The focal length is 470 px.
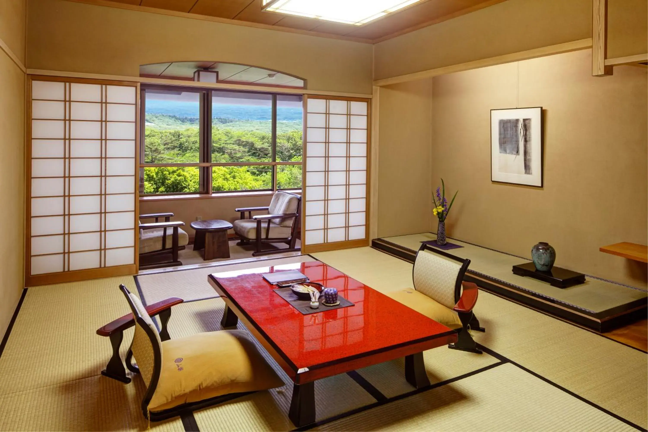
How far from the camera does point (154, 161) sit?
7.87 metres

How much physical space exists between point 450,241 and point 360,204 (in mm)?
1250

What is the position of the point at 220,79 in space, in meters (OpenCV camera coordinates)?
(-1.80, -2.37, 8.12)

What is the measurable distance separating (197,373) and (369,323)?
96 cm

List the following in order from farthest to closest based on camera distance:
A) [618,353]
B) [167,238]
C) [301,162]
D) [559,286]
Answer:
[301,162], [167,238], [559,286], [618,353]

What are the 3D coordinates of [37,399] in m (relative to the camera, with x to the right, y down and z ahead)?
(-1.51, 0.97, 2.47)

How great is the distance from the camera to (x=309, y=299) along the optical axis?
2.95 metres

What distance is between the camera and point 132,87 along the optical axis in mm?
4605

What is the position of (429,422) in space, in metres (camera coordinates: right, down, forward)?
(0.53, 1.03, 2.32)

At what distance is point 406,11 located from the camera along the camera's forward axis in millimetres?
4586

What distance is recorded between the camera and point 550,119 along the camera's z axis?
4.79 meters

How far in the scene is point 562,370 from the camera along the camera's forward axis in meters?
2.86

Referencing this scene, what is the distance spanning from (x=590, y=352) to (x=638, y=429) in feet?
2.90

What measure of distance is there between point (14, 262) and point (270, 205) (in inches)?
148

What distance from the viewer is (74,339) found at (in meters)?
3.20

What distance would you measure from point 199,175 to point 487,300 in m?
5.36

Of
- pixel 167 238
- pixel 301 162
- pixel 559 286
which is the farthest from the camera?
pixel 301 162

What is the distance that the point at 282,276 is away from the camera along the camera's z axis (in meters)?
3.42

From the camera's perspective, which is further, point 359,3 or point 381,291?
point 381,291

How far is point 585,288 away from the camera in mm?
4070

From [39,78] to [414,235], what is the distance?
4609 millimetres

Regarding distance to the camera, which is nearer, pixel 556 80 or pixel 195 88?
pixel 556 80

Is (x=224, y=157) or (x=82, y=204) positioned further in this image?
(x=224, y=157)
